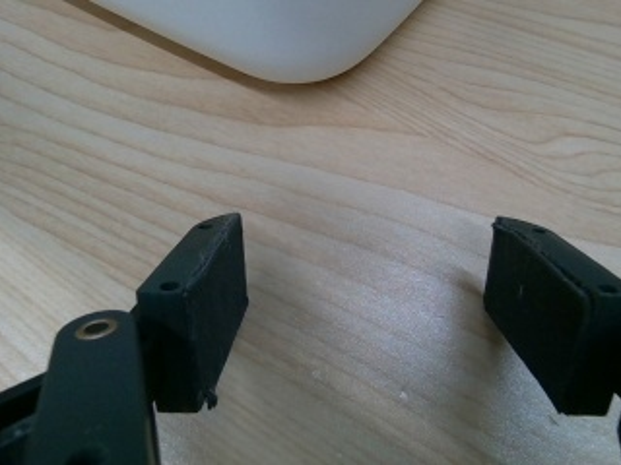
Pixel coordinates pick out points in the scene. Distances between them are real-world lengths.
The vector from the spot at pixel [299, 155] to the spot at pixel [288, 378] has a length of 0.066 m.
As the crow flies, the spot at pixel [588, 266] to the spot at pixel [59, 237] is 0.127 m.
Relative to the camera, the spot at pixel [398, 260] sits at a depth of 0.112 m.
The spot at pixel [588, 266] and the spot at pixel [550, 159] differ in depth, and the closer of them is the spot at pixel [588, 266].
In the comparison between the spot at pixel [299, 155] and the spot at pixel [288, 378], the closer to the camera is the spot at pixel [288, 378].
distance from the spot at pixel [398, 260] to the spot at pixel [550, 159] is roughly 0.061 m
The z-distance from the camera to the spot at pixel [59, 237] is 0.119 m.
